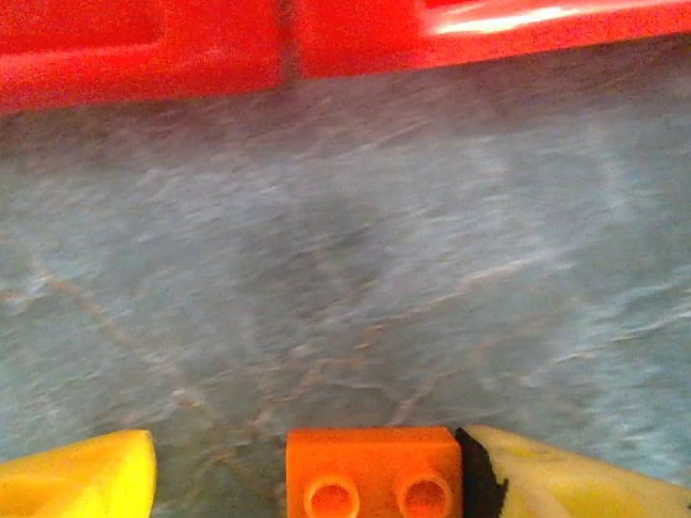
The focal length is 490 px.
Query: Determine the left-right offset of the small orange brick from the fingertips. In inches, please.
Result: right by 0.5
